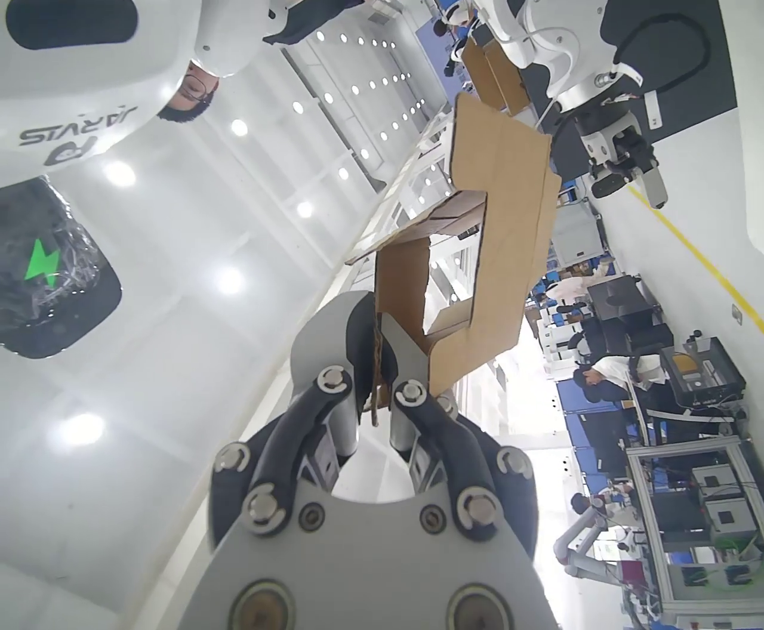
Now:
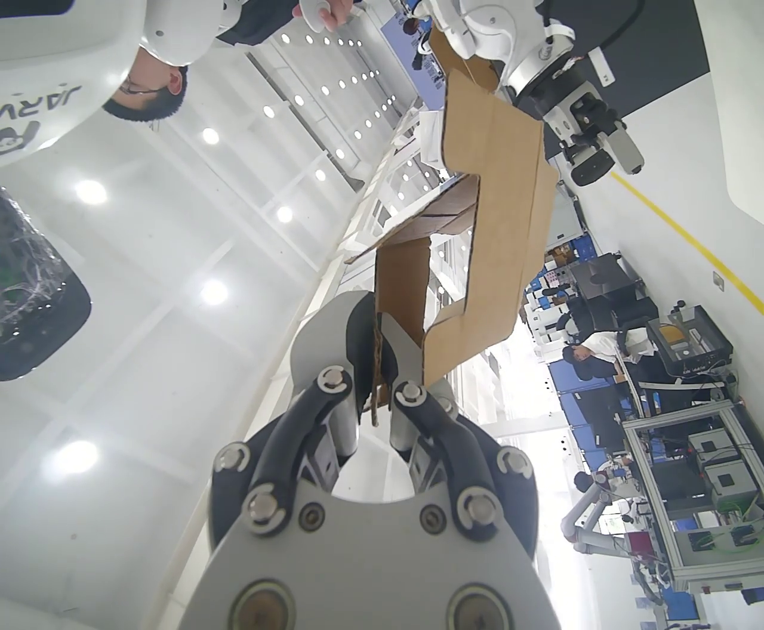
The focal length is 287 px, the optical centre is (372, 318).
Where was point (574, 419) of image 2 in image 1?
[578, 440]
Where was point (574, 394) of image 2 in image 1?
[580, 415]
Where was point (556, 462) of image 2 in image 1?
[556, 482]
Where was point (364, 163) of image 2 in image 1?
[388, 165]
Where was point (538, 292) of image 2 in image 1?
[553, 309]
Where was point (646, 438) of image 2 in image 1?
[649, 467]
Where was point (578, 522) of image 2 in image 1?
[571, 545]
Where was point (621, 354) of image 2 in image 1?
[631, 380]
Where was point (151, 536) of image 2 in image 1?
[148, 513]
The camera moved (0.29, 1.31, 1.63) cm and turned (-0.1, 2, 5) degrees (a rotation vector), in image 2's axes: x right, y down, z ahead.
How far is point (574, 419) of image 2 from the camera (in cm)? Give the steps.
In image 1: (578, 440)
Lens distortion: too large to triangulate
Estimated depth ≈ 529.6 cm
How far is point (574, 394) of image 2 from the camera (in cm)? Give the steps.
In image 1: (580, 415)
Lens distortion: small
With the camera's turn undone = (580, 415) rotated by (0.1, -2, -5) degrees = (572, 394)
Shift in x = 572 - 574 = -2 px, too small to triangulate
Estimated depth ≈ 269.2 cm
